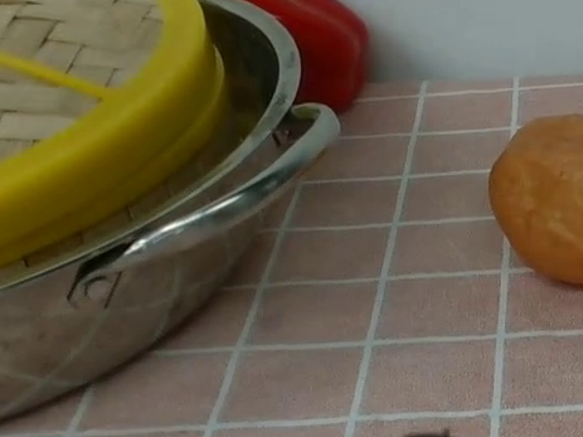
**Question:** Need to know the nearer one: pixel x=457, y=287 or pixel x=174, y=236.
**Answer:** Pixel x=174, y=236.

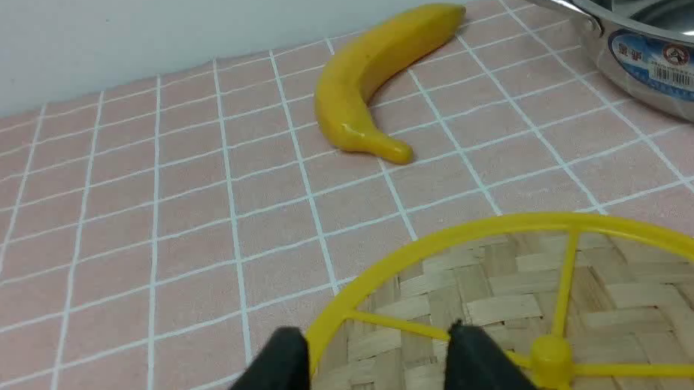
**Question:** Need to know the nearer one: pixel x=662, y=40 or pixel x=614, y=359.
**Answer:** Pixel x=614, y=359.

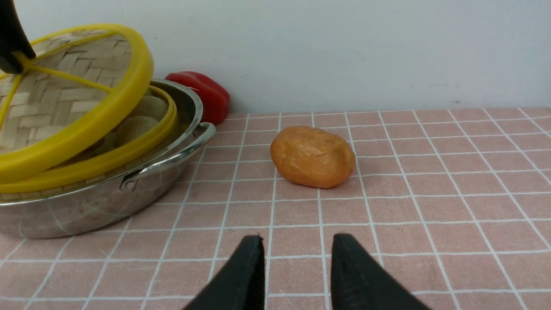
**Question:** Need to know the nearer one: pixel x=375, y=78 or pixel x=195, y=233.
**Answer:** Pixel x=195, y=233.

